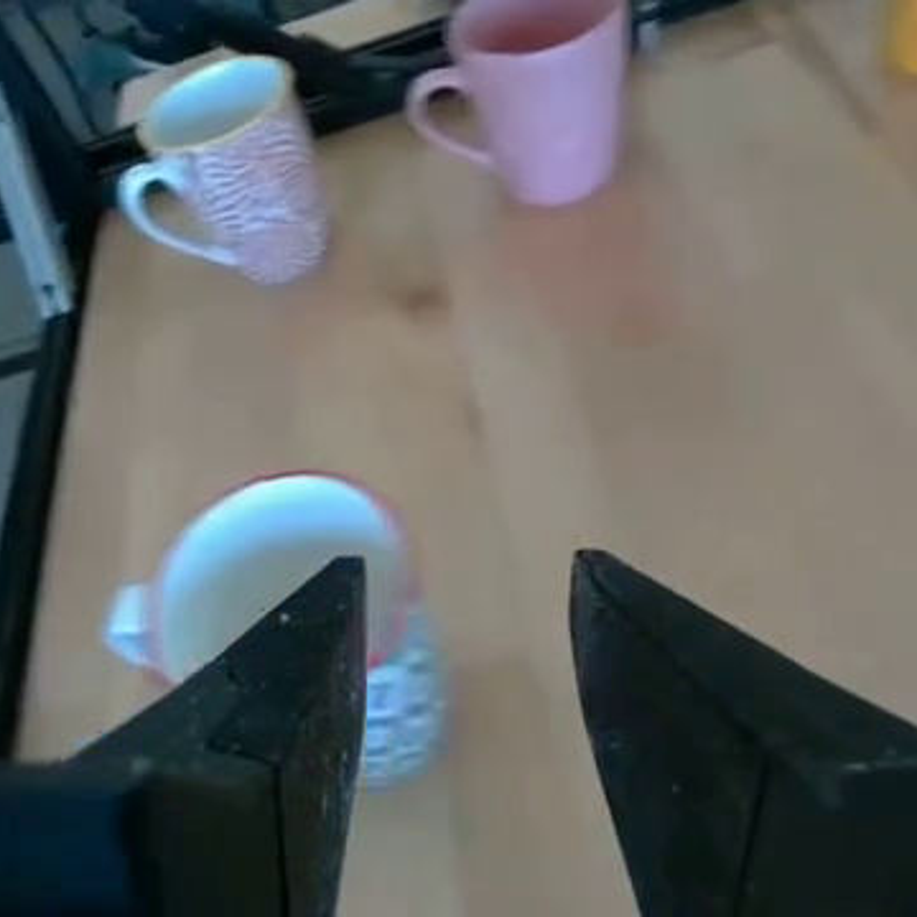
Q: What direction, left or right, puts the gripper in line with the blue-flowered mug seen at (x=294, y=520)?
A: left
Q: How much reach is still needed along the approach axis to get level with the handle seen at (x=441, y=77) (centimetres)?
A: 38.8
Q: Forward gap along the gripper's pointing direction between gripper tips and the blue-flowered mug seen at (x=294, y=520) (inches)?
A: 5.9
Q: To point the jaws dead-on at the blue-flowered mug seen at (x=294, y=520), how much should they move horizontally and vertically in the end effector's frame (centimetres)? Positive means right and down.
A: (-4.1, 5.8)
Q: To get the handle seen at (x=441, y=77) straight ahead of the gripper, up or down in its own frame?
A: up
